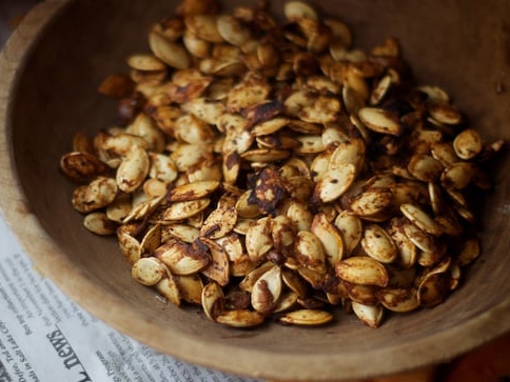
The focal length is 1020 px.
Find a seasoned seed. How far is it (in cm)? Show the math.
Location: (182, 257)
Opposite edges: (154, 253), (209, 260)
Size in pixels = √((209 − 154)² + (260 − 253)²) = 55 px
True size ≈ 1.8 cm
Depth = focal length × true size / size in pixels = 1020 × 1.8 / 55 = 33.4 cm
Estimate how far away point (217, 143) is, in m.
0.360
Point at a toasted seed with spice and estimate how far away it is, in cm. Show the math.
Location: (307, 317)
Opposite edges: (278, 318), (333, 317)
Size in pixels = √((333 − 278)² + (318 − 317)²) = 55 px
True size ≈ 1.7 cm
Depth = focal length × true size / size in pixels = 1020 × 1.7 / 55 = 31.5 cm
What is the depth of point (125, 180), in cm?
35.2
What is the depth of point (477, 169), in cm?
34.6
